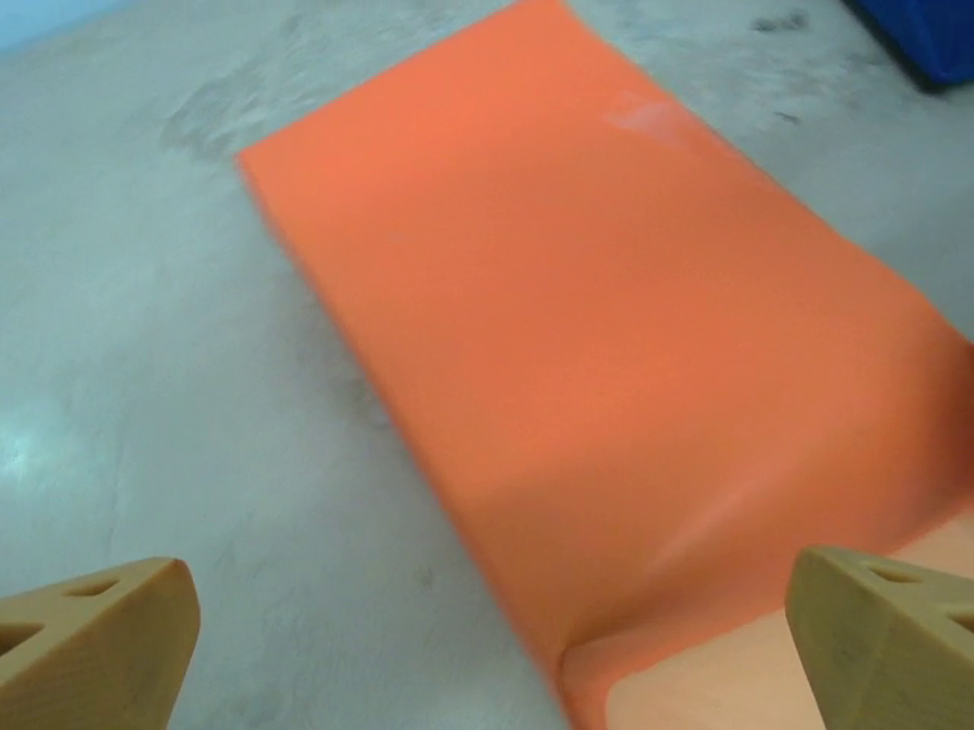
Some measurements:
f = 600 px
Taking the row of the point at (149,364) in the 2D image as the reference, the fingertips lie below it.
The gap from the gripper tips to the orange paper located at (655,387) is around 9.4 cm.
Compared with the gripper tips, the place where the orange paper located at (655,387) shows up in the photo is higher.
